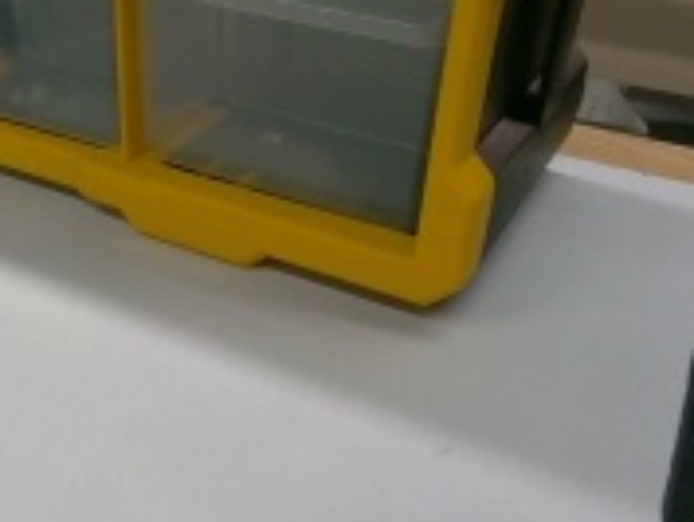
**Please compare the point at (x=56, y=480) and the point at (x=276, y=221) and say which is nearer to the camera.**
point at (x=56, y=480)

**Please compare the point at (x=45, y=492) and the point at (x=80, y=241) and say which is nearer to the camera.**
point at (x=45, y=492)

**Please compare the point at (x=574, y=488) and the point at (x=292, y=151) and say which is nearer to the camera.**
point at (x=574, y=488)

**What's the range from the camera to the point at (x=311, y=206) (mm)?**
299

